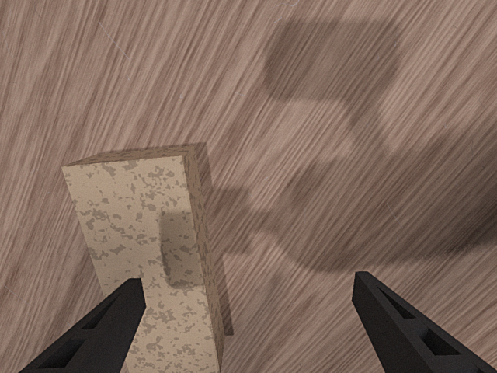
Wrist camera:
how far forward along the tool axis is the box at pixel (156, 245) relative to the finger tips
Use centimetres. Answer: 2.2 centimetres
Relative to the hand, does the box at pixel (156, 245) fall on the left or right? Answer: left
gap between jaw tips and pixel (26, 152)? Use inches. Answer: 5.1 inches
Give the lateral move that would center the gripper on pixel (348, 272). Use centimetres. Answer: right 5.9 centimetres
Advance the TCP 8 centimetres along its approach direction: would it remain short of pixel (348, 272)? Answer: no
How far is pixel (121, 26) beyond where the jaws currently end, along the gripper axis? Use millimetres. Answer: 49 millimetres
